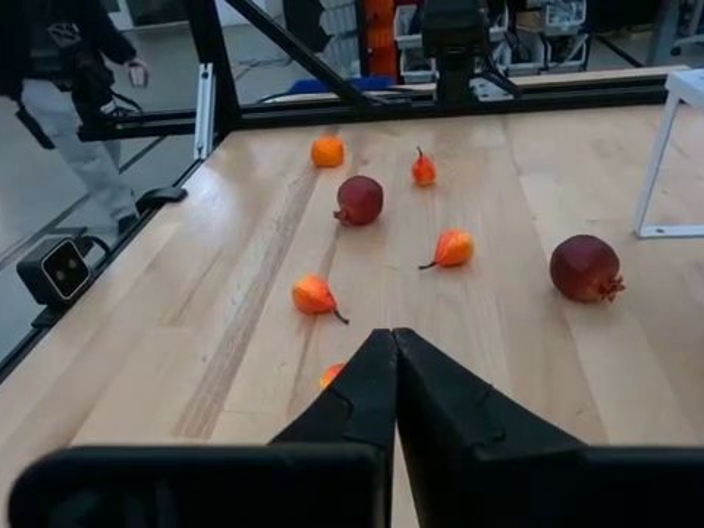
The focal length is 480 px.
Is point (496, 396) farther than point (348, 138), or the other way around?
point (348, 138)

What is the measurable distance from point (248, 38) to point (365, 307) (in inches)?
175.83

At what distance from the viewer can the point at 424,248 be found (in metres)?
0.445

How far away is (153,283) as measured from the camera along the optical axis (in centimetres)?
44.3

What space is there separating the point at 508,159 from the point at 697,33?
4.039 metres

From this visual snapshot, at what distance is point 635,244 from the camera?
415 mm

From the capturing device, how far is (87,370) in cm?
35.8

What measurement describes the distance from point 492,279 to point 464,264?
0.030m

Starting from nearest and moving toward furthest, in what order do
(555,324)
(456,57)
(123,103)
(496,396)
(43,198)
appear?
(496,396) → (555,324) → (456,57) → (123,103) → (43,198)

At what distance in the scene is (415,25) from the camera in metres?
2.359

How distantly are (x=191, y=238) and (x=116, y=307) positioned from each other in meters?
0.116

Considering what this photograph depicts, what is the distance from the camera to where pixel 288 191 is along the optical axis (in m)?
0.572

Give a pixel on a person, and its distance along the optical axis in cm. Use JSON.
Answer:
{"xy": [71, 74], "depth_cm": 74.6}

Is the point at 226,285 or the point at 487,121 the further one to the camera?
the point at 487,121

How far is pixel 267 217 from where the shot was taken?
20.68 inches

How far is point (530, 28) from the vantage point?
2159mm

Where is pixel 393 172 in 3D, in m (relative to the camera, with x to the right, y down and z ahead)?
(0.051, -0.112, 0.587)

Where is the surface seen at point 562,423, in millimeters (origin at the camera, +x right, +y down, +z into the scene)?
(124, 94, 281)
